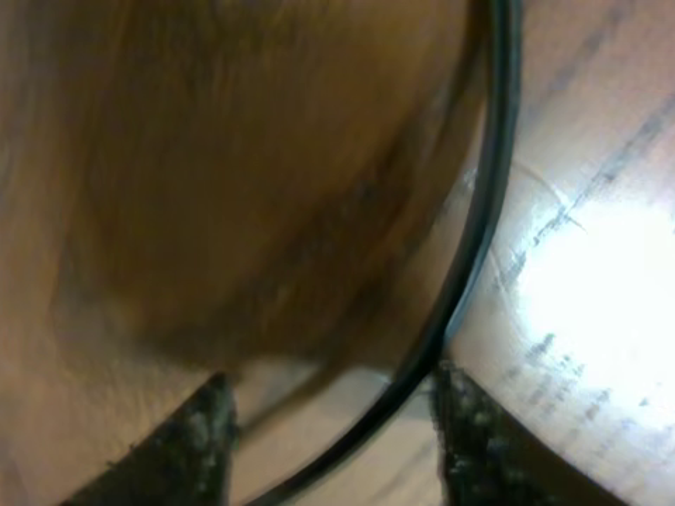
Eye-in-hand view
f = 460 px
(1) Do you think the spot at pixel (79, 338) or the spot at pixel (589, 226) is closer to the camera?
Solution: The spot at pixel (589, 226) is nearer.
(2) How far does the camera sit from the spot at pixel (328, 40)? In mm, please.
Solution: I'd estimate 74 millimeters.
(3) Kindly provide the distance between the spot at pixel (51, 304) and the spot at pixel (231, 217). In mm, please.
Solution: Around 50 millimeters.
(4) Quick one: depth of the spot at pixel (51, 304)? In mm, please.
Solution: Looks like 101 millimeters.
(5) Under 68 millimeters from the camera, the spot at pixel (2, 177)? (Y/N)
Solution: N
(6) Give me the range from the camera to the spot at pixel (231, 217). In mm, please.
Solution: I'd estimate 87 millimeters.
